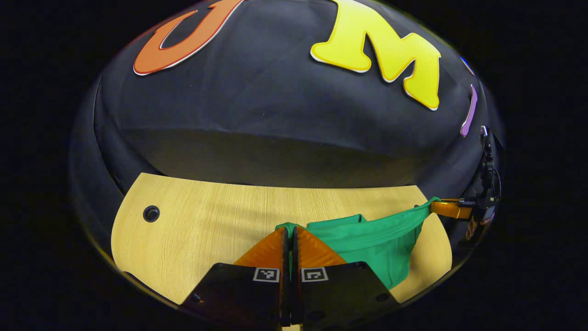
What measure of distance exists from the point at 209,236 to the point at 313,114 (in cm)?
33.4

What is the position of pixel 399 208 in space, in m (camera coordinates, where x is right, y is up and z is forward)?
(0.354, -0.152, 0.374)

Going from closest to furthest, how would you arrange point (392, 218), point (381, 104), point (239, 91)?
point (239, 91), point (381, 104), point (392, 218)

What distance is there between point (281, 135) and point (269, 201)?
183 millimetres

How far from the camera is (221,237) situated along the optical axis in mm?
239

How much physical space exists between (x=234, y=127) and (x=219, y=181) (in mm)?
181

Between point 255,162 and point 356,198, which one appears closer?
point 255,162

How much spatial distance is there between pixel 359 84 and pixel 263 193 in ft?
1.153

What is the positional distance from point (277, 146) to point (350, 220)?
26.0 centimetres

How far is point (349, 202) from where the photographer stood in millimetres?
382

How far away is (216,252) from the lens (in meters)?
0.207

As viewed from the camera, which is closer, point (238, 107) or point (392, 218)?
point (238, 107)

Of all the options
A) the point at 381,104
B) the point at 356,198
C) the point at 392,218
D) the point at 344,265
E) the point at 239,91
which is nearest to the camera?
the point at 344,265

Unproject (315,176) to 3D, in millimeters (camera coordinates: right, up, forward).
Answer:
(57, -24, 357)

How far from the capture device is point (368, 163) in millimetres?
342

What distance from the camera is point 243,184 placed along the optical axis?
36.2 centimetres

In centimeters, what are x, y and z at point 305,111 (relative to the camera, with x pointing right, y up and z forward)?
(2.2, 11.2, 23.7)

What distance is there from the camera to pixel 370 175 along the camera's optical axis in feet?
1.265

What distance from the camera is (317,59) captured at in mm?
175

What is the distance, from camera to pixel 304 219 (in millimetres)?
320

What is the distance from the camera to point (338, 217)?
336mm

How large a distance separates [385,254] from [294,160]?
0.323 m

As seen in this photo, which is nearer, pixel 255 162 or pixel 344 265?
pixel 344 265
